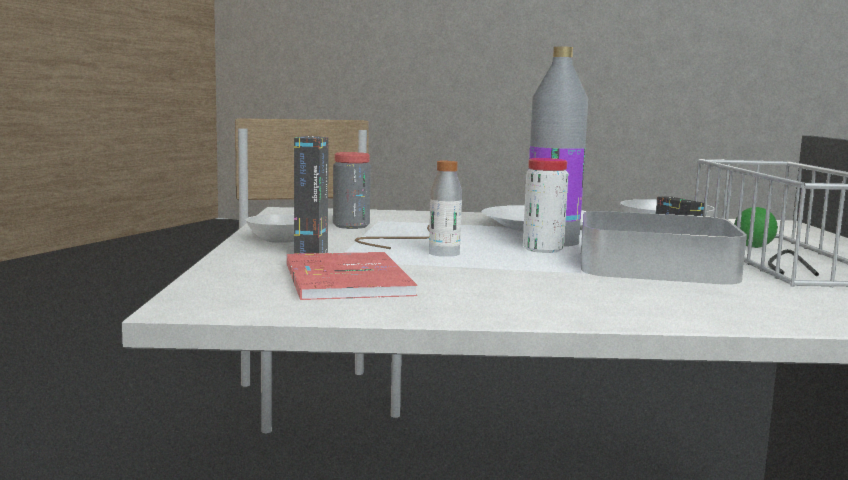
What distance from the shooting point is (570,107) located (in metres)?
1.253

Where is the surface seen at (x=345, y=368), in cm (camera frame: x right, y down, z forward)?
(-27.1, 44.3, 280.3)

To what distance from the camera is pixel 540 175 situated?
1.213m

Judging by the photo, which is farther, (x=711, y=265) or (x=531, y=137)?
(x=531, y=137)

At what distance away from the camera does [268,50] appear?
5.540 m

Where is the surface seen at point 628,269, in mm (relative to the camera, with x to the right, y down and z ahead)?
(271, 39, 1077)

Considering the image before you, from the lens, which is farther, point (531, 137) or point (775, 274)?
point (531, 137)

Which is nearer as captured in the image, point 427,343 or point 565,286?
point 427,343

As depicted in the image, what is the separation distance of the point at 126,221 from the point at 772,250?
14.782 ft

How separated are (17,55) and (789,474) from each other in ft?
13.633

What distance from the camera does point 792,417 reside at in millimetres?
1644

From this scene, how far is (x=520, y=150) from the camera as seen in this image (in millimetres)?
4920

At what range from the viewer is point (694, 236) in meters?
1.055

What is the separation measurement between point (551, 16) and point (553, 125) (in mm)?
3677

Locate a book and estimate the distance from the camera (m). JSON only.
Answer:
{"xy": [348, 276], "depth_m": 0.985}

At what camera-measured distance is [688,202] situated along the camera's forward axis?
133.4 cm

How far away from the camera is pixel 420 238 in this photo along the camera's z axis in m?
1.322

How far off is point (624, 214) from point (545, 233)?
0.427ft
